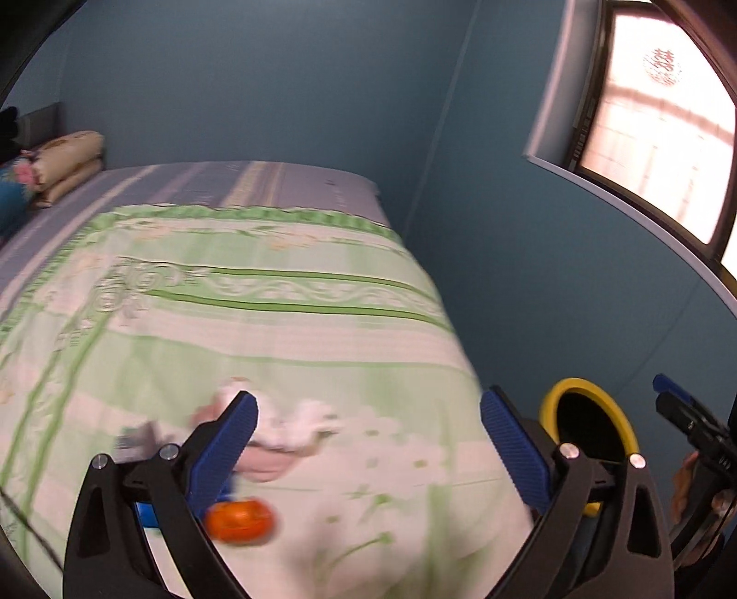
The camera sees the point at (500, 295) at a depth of 34 inches.
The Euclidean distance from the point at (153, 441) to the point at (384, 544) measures 10 inches.
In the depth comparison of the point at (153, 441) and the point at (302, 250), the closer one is the point at (153, 441).
